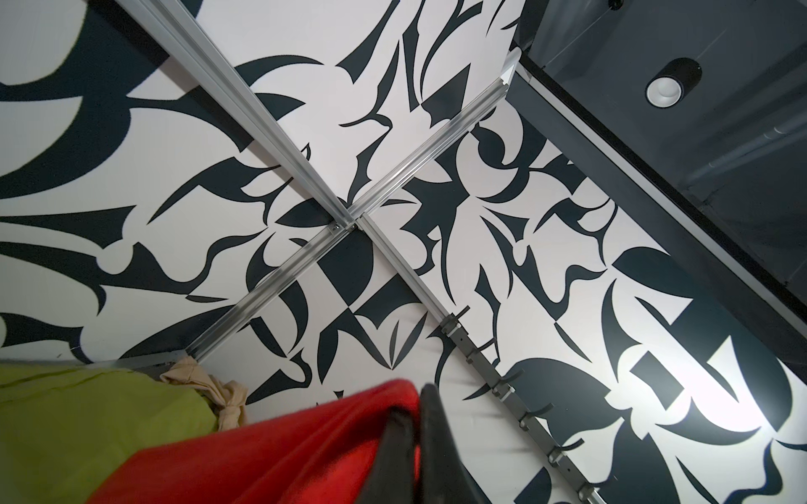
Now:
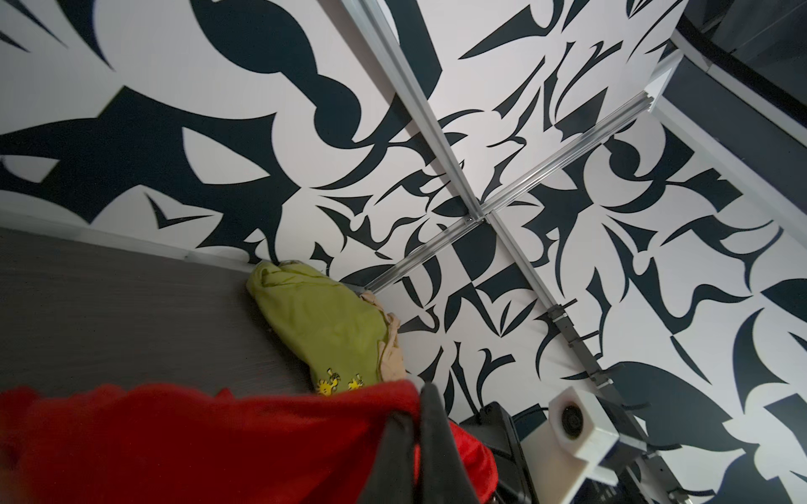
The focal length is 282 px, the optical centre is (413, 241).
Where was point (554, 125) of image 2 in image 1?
[421, 104]
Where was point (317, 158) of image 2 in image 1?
out of view
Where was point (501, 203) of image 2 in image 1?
[373, 203]
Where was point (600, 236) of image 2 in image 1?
[480, 230]
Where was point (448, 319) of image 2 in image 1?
[323, 364]
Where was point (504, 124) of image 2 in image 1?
[358, 92]
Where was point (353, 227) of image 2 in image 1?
[111, 267]
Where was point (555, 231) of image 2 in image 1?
[436, 230]
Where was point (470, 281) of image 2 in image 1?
[347, 307]
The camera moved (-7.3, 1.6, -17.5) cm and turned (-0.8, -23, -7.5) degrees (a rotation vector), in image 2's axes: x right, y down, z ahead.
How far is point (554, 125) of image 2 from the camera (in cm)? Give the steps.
Match in image 1: (421, 104)
Lens distortion: small, but non-square pixels can throw off triangulation
Depth by eye ≈ 68.0 cm
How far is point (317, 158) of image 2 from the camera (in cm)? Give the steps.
Match in image 1: out of view, so can't triangulate
Depth by eye ≈ 45.3 cm
